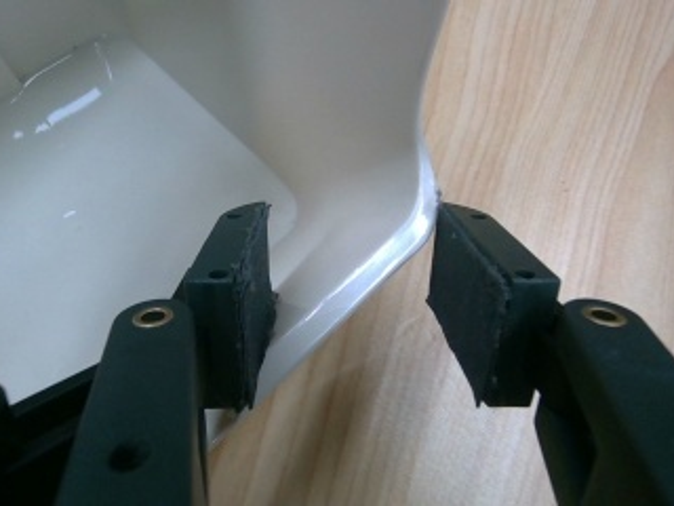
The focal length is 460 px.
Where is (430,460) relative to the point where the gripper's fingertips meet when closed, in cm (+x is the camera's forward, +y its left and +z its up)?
(2.1, -2.1, -5.8)

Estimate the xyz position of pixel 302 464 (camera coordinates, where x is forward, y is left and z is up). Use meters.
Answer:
(0.131, 0.010, -0.061)

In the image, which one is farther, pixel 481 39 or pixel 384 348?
pixel 481 39

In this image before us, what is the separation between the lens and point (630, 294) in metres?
0.160

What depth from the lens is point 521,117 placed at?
0.191 metres

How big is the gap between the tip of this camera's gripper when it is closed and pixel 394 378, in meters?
0.050

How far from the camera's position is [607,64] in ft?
0.681

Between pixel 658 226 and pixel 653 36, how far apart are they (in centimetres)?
10.6

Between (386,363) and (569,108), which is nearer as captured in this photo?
(386,363)

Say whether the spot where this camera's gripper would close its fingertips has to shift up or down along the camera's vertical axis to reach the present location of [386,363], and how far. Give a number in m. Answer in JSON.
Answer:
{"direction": "down", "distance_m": 0.033}

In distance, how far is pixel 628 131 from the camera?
0.191 metres

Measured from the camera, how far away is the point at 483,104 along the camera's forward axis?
19.3 centimetres

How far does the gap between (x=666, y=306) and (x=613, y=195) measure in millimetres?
45

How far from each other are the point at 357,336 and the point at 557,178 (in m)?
0.101

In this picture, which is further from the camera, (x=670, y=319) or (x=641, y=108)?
(x=641, y=108)

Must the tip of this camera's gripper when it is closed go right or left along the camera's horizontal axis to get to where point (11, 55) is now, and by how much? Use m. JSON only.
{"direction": "left", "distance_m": 0.133}

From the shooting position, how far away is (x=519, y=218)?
170 millimetres

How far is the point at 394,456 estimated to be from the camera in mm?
133

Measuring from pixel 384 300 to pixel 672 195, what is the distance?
0.122 metres

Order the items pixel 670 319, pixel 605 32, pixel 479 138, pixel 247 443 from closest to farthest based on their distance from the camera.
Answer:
1. pixel 247 443
2. pixel 670 319
3. pixel 479 138
4. pixel 605 32

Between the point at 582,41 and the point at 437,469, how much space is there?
0.198 m

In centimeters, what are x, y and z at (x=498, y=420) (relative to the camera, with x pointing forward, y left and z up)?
(13.9, -4.9, -5.1)

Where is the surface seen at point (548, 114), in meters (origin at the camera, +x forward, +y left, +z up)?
(0.192, -0.088, 0.057)

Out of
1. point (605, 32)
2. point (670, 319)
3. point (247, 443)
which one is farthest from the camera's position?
point (605, 32)

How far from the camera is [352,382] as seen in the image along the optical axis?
14.2 cm

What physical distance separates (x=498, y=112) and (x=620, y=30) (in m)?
0.085

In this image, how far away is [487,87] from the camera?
0.645ft
